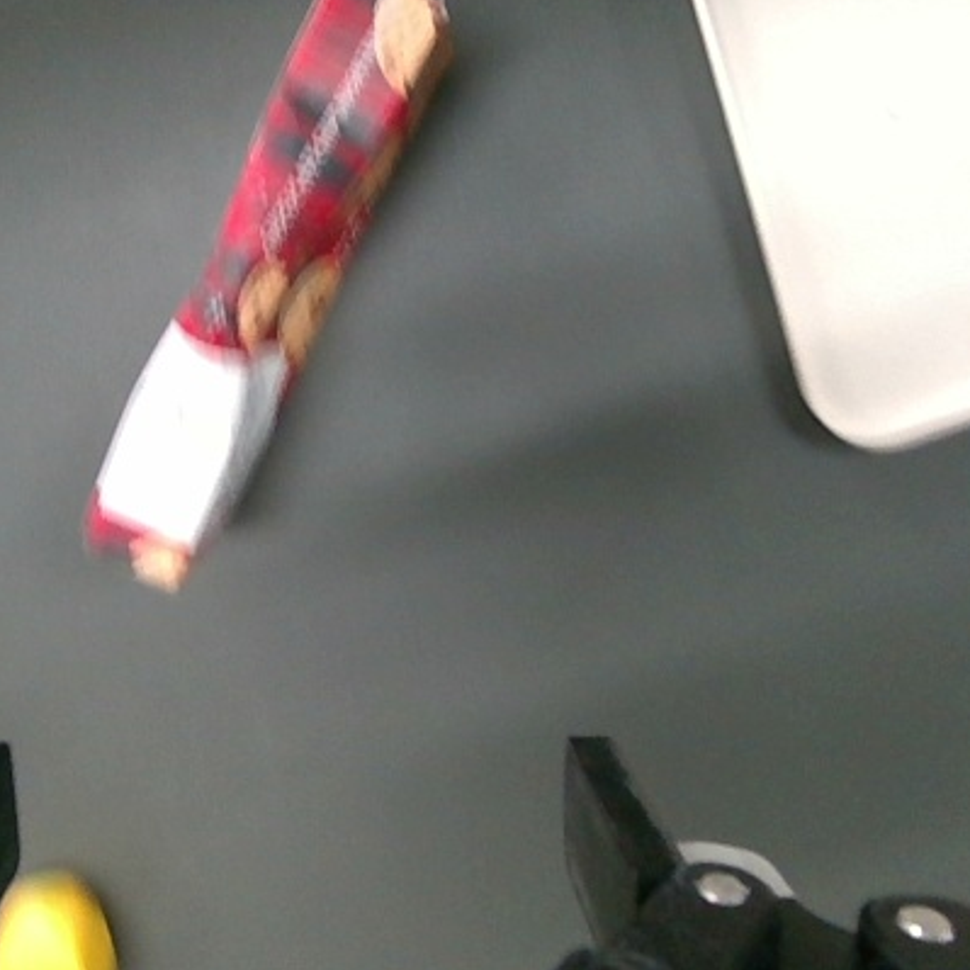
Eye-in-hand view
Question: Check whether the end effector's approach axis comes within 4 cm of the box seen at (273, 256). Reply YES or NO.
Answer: NO

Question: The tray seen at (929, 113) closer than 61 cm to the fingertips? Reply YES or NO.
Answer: YES

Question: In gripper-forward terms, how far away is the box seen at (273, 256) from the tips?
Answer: The axial distance from the jaws to the box seen at (273, 256) is 23.4 cm.

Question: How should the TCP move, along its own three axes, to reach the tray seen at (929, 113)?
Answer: In the tool frame, the offset from the fingertips to the tray seen at (929, 113) is 25.4 cm to the right, 14.9 cm up and 25.3 cm forward.

